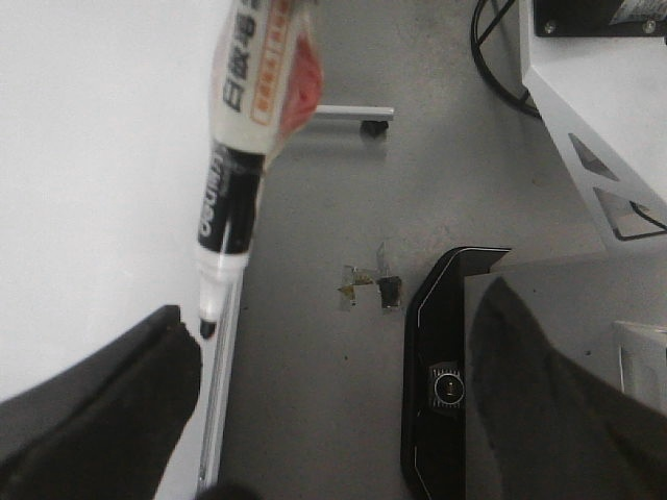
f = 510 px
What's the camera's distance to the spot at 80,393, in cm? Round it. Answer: 8
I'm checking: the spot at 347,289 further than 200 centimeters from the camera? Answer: No
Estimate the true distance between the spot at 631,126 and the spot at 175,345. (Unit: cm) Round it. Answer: 40
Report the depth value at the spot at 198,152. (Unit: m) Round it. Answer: 0.42
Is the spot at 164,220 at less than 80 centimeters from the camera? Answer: Yes
